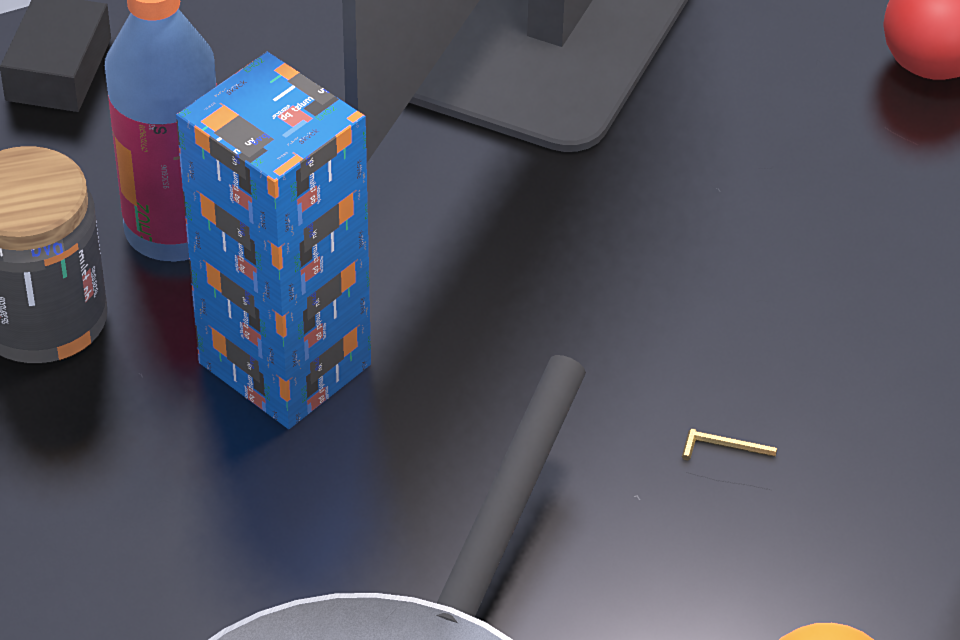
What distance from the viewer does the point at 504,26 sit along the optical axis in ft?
5.980

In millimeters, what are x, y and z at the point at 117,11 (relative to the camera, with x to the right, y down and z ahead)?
(-241, -205, 1842)

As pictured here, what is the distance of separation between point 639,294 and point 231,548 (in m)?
0.305

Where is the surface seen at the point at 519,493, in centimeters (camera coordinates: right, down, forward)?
(2.1, 9.4, 150.1)

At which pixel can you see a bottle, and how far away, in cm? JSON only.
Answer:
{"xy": [145, 123], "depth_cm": 160.5}

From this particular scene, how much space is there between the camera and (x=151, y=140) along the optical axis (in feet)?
5.297

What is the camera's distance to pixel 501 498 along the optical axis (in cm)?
149.7

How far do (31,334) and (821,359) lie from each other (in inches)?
18.28

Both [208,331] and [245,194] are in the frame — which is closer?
[245,194]

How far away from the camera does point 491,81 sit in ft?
5.863

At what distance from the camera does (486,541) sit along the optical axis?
148.4 cm

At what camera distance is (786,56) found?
71.72 inches

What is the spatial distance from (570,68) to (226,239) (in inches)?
14.05

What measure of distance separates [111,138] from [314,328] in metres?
0.271

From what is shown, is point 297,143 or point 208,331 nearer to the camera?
point 297,143

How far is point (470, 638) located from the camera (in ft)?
4.791

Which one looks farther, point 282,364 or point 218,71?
point 218,71

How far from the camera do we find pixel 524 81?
1.787m
